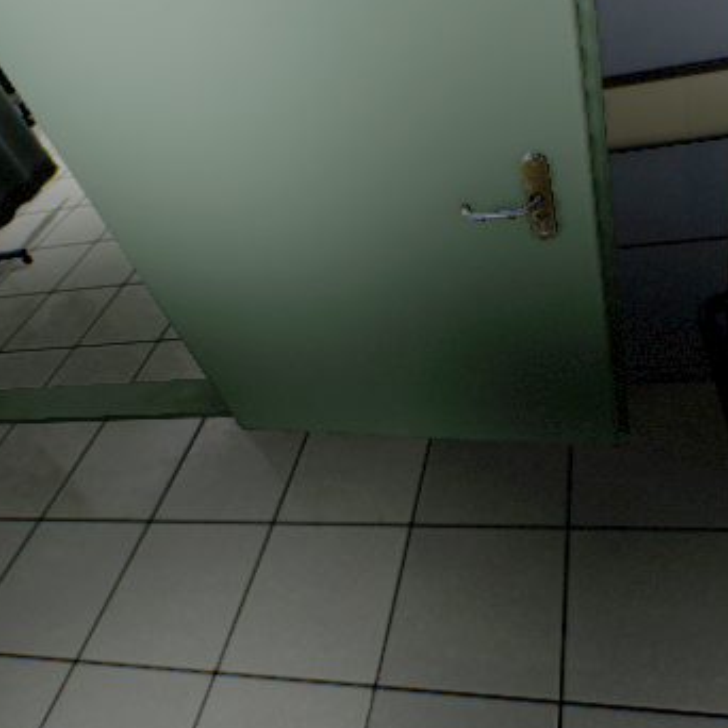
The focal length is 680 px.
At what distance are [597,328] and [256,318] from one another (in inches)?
42.0

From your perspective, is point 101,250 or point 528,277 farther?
point 101,250

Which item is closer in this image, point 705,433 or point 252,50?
point 252,50

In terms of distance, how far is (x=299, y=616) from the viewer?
6.91 ft

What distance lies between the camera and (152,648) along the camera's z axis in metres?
2.20

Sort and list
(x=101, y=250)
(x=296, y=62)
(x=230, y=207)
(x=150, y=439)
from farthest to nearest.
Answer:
(x=101, y=250)
(x=150, y=439)
(x=230, y=207)
(x=296, y=62)

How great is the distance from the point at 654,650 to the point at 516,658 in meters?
0.36

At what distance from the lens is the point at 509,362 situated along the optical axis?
1.99m

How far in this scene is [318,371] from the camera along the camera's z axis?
2.33 m

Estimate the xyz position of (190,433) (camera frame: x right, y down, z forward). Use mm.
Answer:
(-682, 277, 2880)

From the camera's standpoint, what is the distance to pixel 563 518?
2.03 m

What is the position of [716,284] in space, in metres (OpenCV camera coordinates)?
(1.02, -0.23, 1.85)

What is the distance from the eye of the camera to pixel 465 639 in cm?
188

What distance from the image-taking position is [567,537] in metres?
1.98

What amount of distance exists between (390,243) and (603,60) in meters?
0.69

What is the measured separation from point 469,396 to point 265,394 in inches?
30.7

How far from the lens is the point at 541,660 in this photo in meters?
1.76

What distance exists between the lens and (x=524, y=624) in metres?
1.85

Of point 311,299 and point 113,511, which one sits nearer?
point 311,299

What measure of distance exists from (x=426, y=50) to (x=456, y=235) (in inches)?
18.4

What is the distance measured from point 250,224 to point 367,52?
0.64m

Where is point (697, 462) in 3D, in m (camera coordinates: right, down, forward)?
(1.04, 0.31, 2.01)

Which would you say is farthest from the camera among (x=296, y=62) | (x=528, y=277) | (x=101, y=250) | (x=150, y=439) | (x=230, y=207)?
(x=101, y=250)
